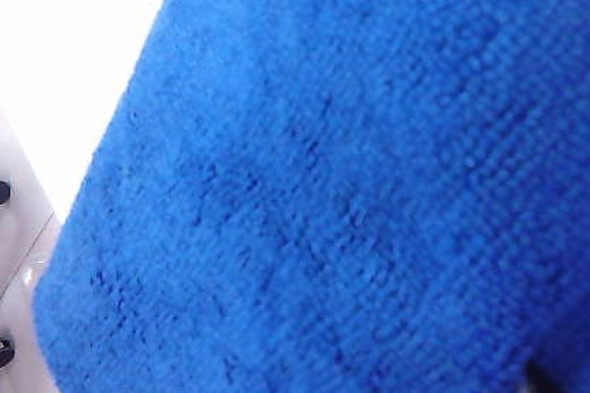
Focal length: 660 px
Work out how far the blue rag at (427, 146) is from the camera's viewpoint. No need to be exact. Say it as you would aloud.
Eleven centimetres
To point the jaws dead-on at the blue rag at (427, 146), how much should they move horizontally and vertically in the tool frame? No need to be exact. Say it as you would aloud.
Right by three centimetres, up by two centimetres
